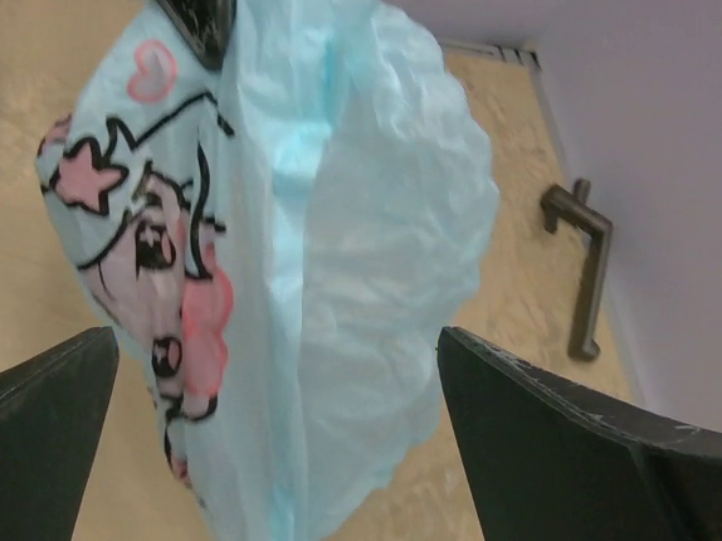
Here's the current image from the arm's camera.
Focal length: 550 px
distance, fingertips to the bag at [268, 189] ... 54 mm
